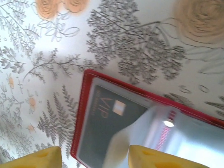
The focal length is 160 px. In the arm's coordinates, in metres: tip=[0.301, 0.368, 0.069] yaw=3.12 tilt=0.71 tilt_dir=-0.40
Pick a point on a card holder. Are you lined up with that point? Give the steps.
Card holder: at (84, 104)
Spot straight below the gripper: (127, 128)
Error right in the picture ≈ -0.052 m
Error up in the picture ≈ 0.009 m
Picture right, in the arm's axes = (cos(yaw), sin(yaw)) = (cos(3.12), sin(3.12)) = (-1.000, 0.022)
Picture up, in the arm's axes = (-sin(yaw), cos(yaw)) = (-0.022, -1.000)
Move = error right × picture right + error up × picture up = -0.052 × (-1.000, 0.022) + 0.009 × (-0.022, -1.000) = (0.052, -0.010) m
Target = tip + move = (0.301, 0.368) + (0.052, -0.010) = (0.353, 0.358) m
Length of the move = √(0.052² + (-0.010)²) = 0.053 m
Lined up (within 0.02 m)? 0.053 ≥ 0.02, so no
